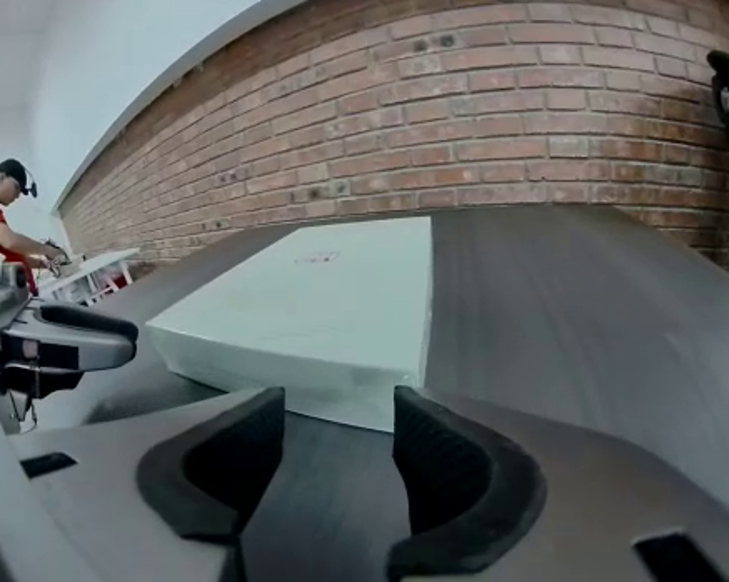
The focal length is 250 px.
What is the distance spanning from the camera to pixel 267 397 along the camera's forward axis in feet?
0.305

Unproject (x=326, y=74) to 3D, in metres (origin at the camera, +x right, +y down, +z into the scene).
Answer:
(-0.098, -0.625, 0.566)

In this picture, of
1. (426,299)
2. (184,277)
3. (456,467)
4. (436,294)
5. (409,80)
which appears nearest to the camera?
(456,467)

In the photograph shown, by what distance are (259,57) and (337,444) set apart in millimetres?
1007

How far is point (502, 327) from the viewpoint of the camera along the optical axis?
23.0cm

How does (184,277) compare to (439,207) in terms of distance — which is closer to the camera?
(184,277)

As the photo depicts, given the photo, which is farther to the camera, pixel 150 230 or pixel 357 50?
pixel 150 230

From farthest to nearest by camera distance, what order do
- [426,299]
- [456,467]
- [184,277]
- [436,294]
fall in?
[184,277]
[436,294]
[426,299]
[456,467]

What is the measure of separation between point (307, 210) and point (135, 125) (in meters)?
1.163

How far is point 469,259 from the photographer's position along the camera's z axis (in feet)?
1.223

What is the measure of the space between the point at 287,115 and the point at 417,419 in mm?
867

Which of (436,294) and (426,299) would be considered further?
(436,294)

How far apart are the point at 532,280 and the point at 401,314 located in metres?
0.232

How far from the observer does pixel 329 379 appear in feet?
0.478

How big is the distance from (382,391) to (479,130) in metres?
0.678

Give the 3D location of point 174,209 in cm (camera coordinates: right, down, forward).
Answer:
(-95.6, -39.7, 101.4)

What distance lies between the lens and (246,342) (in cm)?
14.6

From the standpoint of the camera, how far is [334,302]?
171mm

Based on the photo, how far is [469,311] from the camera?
26.2cm

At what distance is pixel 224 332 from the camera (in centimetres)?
15.5

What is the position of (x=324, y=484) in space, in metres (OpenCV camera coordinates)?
(-0.020, 0.111, 0.126)

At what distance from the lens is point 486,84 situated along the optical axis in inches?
18.98

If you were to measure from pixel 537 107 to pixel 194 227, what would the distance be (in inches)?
54.67
